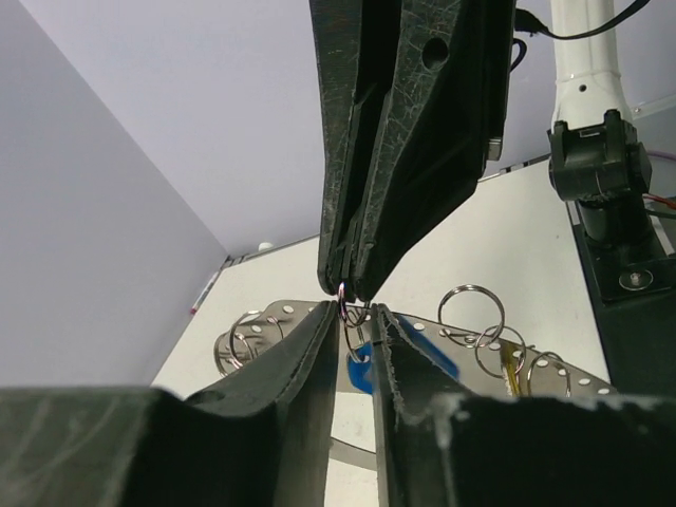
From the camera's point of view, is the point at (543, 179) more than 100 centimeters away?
No
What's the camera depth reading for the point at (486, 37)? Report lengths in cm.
15.4 centimeters
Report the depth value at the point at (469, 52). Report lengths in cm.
15.0 centimeters
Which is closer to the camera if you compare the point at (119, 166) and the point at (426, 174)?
The point at (426, 174)
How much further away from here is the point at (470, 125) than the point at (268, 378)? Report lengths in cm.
8.3 centimeters
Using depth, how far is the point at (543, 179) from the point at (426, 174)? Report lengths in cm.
58.1 centimeters
